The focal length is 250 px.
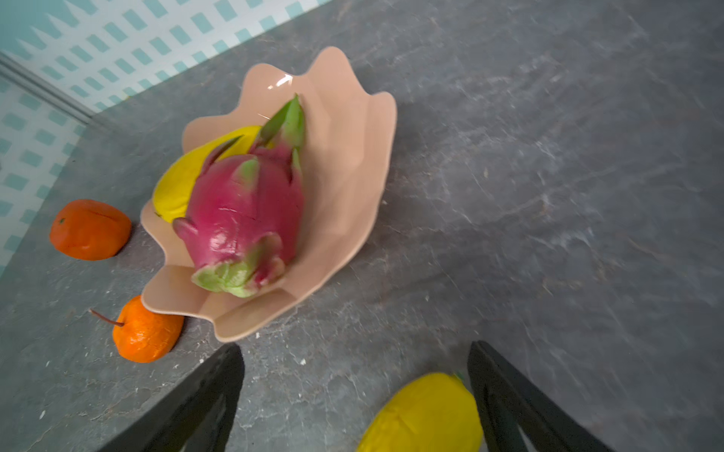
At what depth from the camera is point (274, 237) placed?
18.1cm

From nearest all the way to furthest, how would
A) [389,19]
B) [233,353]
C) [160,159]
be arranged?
[233,353] < [389,19] < [160,159]

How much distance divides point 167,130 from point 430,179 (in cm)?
48.0

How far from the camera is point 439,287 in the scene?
0.19 metres

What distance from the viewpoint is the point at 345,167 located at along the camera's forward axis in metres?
0.25

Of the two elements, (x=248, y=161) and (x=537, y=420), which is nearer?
(x=537, y=420)

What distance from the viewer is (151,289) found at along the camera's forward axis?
0.20 metres

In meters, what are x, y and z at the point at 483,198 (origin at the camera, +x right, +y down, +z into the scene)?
(0.101, -0.013, 0.200)

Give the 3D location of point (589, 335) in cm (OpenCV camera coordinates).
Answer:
(13.6, 6.6, 14.7)

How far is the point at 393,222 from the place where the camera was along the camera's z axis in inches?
8.66

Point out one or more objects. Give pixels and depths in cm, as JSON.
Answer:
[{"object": "larger orange", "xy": [89, 229], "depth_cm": 32.1}]

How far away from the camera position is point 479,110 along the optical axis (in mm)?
232

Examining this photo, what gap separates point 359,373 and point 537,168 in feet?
0.65

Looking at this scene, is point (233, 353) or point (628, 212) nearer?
point (233, 353)

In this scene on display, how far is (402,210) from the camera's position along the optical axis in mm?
221

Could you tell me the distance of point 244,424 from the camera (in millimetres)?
201

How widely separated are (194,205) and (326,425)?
0.570ft

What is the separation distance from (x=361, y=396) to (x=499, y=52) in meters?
0.31
